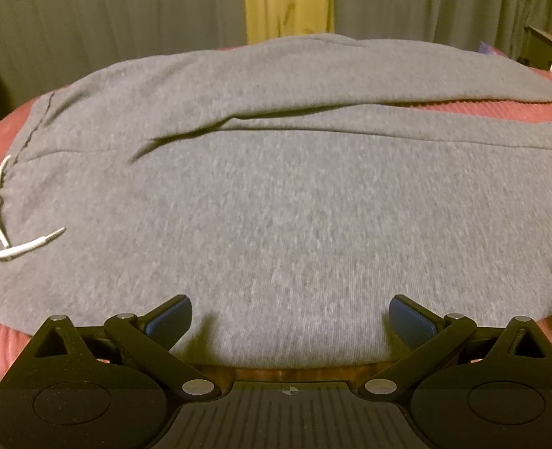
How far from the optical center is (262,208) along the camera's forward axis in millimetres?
234

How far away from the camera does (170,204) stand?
0.24 meters

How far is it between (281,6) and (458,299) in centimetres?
113.5

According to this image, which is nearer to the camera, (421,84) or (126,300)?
(126,300)

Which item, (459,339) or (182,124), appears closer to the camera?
(459,339)

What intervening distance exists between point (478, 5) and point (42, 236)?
1.48m

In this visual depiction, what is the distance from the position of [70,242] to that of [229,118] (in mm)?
191

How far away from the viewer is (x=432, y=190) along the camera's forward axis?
9.62 inches

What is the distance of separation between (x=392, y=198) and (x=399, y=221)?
25 mm

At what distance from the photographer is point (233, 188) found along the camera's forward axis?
9.75 inches

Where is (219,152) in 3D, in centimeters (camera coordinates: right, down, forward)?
(-5.2, -6.5, 27.5)

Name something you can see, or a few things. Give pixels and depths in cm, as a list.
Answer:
- grey sweatpants [288, 206]: 23.5 cm

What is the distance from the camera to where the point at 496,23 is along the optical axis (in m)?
0.83

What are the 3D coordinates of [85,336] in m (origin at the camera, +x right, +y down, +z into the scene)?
(-0.063, 0.037, 0.083)

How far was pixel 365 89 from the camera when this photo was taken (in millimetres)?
327

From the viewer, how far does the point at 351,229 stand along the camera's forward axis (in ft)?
0.73

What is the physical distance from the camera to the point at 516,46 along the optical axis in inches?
34.61

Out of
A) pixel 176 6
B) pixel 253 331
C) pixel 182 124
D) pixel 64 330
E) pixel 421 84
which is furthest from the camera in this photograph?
pixel 176 6
